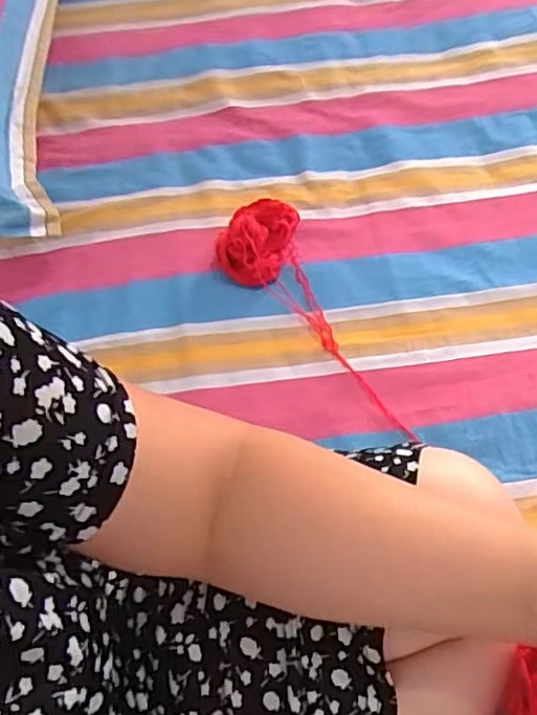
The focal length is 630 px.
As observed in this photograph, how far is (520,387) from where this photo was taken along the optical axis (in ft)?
1.925

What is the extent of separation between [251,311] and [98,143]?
0.349 meters

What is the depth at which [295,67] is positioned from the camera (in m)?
0.869

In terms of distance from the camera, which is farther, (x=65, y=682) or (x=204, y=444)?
(x=204, y=444)

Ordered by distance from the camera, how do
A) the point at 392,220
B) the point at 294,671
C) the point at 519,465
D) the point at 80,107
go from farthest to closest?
the point at 80,107 → the point at 392,220 → the point at 519,465 → the point at 294,671

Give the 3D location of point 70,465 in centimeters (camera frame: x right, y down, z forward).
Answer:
(-8.6, 4.8, 28.6)

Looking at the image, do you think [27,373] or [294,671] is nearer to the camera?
[27,373]

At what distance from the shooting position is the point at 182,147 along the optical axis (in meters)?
0.819

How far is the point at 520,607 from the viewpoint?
30.0 centimetres

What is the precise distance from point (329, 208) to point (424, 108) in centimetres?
21.5

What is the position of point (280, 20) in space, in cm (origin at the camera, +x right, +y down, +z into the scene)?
(1.9, -49.9, 94.1)

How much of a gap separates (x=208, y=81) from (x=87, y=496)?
0.702m

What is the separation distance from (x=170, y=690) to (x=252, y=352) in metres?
0.335

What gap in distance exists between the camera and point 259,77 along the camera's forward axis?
86.9 centimetres

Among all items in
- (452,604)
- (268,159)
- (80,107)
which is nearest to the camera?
(452,604)

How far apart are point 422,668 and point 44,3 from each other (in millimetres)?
971

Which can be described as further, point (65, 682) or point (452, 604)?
point (452, 604)

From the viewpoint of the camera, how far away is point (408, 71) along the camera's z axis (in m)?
0.835

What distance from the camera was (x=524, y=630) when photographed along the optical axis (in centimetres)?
30.6

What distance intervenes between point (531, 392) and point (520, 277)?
0.436ft

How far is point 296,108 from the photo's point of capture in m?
0.823

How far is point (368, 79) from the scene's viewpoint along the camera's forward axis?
0.834 meters

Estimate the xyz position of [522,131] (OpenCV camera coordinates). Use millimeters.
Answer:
(319, -283, 764)
